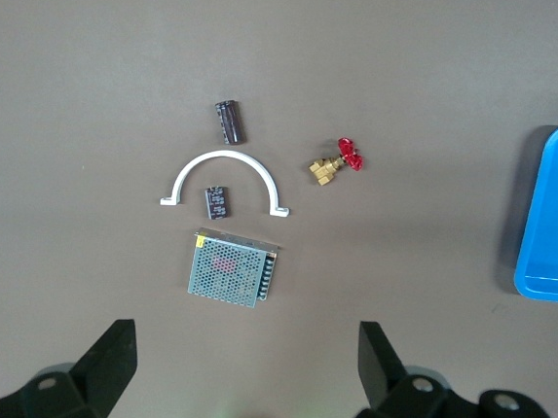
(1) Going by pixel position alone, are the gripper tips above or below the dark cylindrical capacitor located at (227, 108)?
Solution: below
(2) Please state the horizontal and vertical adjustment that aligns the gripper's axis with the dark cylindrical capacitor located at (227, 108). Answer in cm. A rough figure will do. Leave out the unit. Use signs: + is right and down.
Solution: [-5, -16]
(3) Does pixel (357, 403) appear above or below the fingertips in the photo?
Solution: below
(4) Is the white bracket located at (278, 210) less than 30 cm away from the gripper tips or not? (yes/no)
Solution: no
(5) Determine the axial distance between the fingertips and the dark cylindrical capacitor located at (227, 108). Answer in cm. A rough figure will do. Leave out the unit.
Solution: 40
